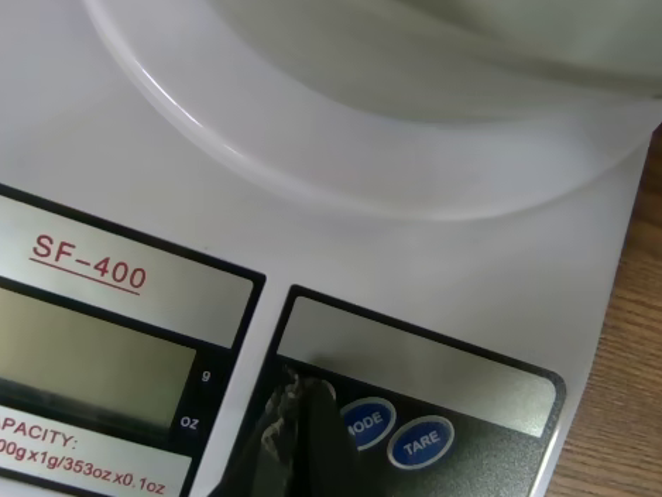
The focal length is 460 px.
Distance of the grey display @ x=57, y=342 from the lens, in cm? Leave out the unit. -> 9.2
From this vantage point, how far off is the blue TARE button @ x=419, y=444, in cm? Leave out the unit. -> 10.2
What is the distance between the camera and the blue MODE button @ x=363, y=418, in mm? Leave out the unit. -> 100
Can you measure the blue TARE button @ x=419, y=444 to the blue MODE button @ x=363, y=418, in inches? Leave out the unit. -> 0.6
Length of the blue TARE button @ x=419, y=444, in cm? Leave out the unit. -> 1.6
